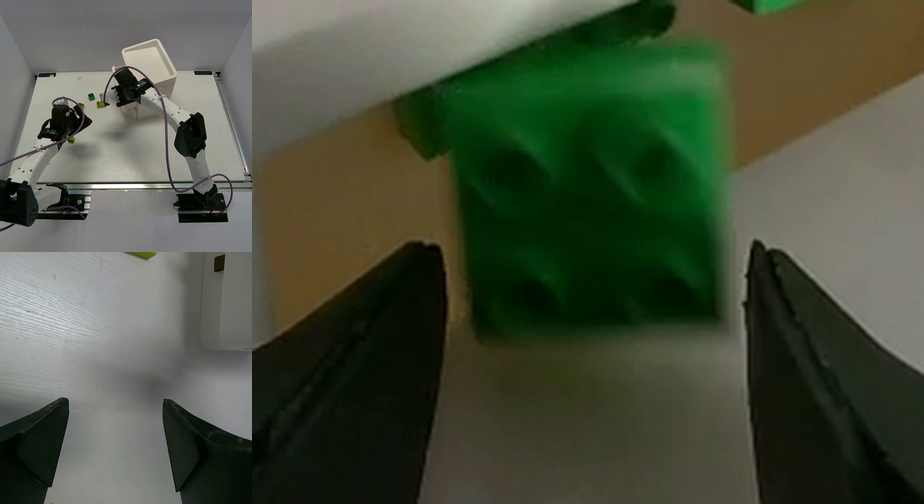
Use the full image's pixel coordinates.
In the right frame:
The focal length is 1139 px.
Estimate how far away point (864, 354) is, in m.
0.098
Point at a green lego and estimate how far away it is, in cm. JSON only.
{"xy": [591, 189], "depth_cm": 13.9}
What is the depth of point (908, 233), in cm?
17.8
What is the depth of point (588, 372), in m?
0.157
